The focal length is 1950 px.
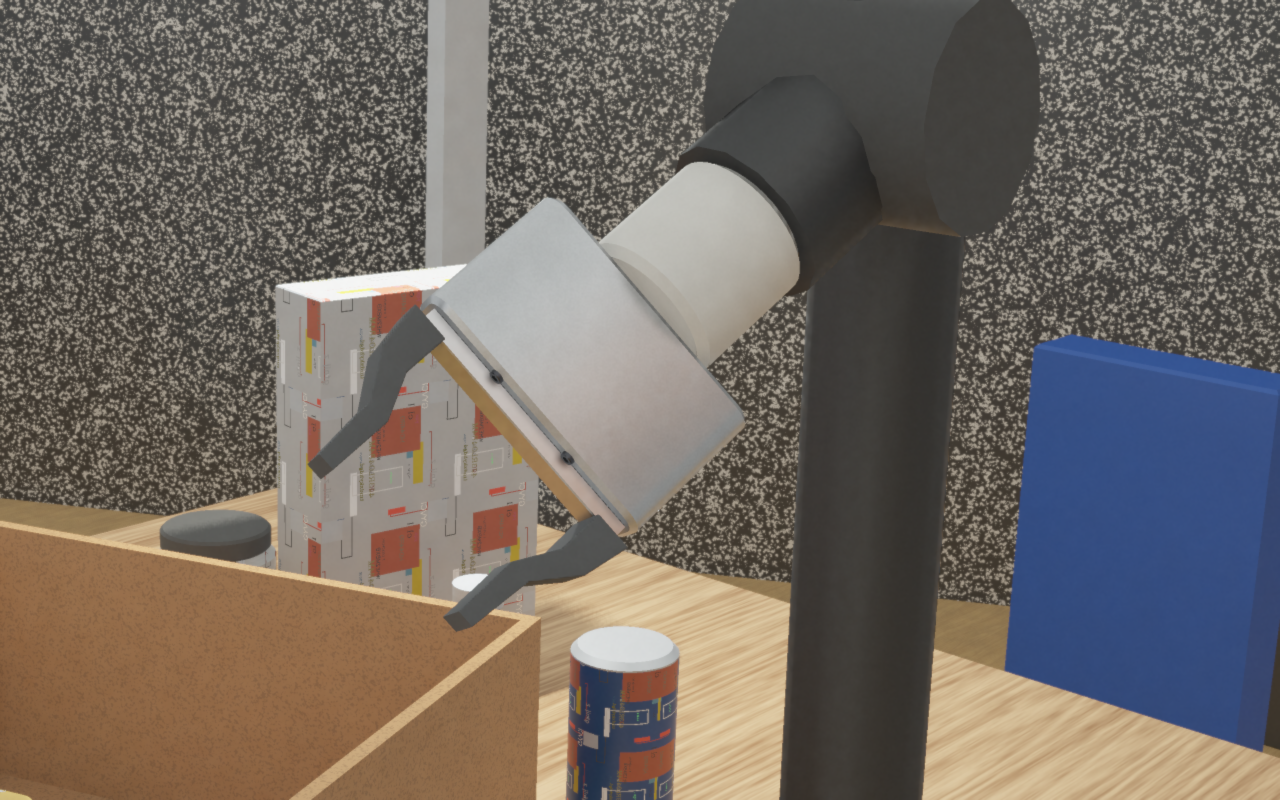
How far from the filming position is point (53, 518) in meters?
4.37

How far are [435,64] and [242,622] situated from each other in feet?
9.55

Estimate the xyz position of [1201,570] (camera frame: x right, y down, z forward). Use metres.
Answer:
(0.566, 0.172, 1.969)

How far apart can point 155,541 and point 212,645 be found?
56.2cm

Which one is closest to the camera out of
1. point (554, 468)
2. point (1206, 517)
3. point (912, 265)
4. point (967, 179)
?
point (554, 468)

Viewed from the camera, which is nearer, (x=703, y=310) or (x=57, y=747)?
(x=703, y=310)

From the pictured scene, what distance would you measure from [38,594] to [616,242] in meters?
0.69

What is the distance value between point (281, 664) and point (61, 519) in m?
3.40

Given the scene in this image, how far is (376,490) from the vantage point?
4.159ft

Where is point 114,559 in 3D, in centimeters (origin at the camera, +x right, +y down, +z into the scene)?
(-31.5, 9.6, 117.2)

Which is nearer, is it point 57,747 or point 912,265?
point 912,265

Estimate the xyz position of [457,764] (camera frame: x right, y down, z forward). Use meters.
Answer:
(-0.094, 0.187, 1.002)

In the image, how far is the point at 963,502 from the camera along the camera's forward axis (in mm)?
4027

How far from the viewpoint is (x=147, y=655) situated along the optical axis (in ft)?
3.87

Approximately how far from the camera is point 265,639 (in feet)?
3.75

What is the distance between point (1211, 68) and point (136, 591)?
9.846ft

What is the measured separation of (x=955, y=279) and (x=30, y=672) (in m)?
0.70

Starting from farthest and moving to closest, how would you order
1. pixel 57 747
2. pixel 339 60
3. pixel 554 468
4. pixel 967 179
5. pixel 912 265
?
pixel 339 60, pixel 57 747, pixel 912 265, pixel 967 179, pixel 554 468

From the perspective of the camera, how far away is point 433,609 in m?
1.10

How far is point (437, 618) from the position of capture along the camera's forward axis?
3.603 ft

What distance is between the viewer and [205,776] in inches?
46.60

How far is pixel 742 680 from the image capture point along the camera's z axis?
1.45 m

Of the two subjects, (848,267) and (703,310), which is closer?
(703,310)
